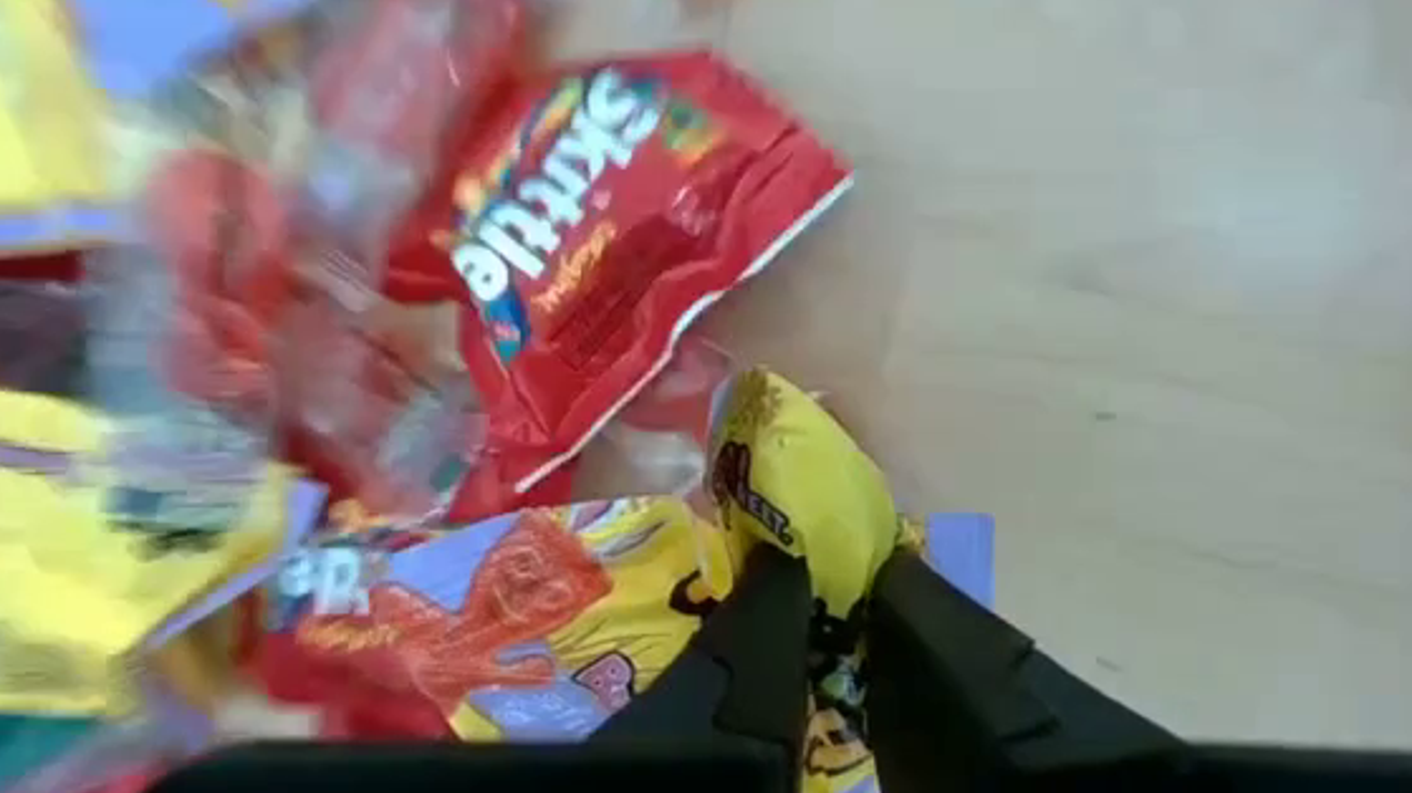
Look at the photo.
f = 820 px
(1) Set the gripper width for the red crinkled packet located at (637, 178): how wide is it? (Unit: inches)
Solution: roughly 2.7 in
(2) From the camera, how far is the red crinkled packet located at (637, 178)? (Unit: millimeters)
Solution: roughly 142 mm
